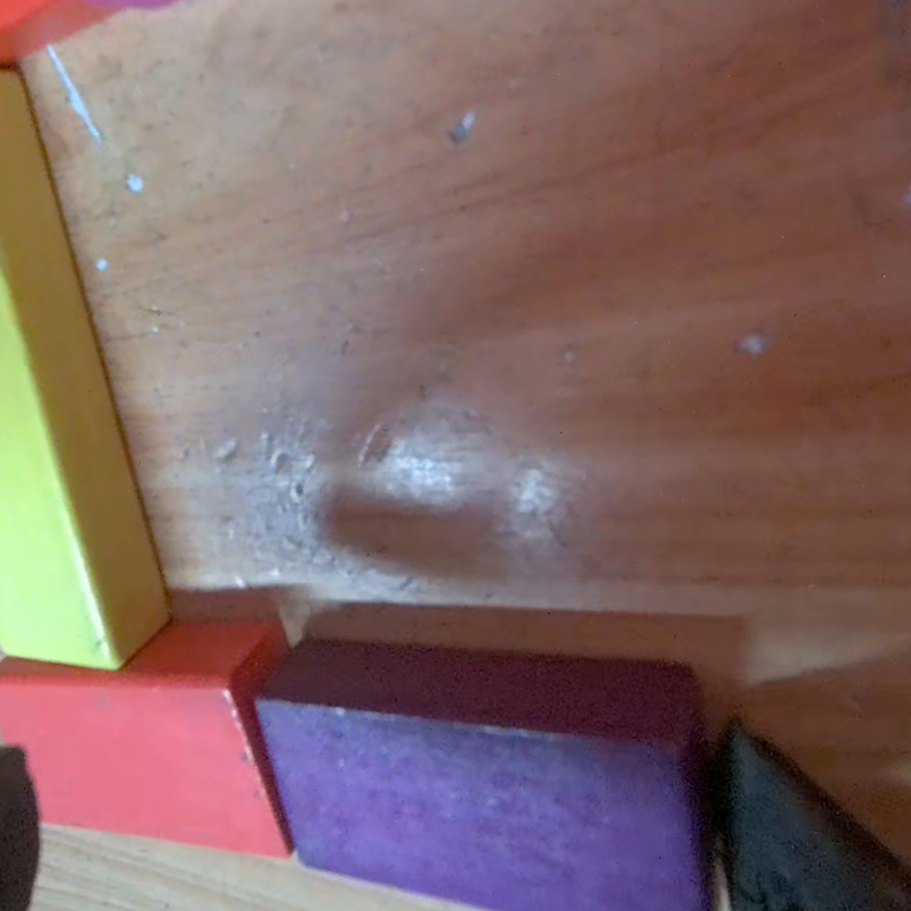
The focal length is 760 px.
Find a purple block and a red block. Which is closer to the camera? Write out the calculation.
Purple block: at (487, 779), depth ≈ 9.7 cm
Red block: at (140, 742), depth ≈ 12.3 cm
Compare the depths: 9.7 < 12.3
Answer: purple block
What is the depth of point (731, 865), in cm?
9.5
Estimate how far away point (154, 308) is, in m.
0.119
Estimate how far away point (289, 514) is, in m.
0.118
